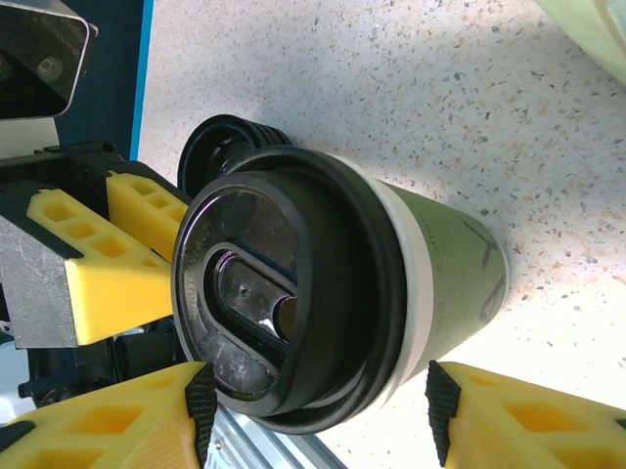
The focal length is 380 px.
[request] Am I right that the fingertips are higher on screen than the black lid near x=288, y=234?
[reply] No.
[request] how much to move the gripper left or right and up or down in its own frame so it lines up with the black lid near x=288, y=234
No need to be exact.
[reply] To center the black lid near x=288, y=234 on the tool axis, the gripper moves 1 cm left and 3 cm up.
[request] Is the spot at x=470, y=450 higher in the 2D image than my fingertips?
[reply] No.
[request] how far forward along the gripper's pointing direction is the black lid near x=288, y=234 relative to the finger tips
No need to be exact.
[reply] Depth-wise, along the approach, the black lid near x=288, y=234 lies in front of the fingers by 2 cm.
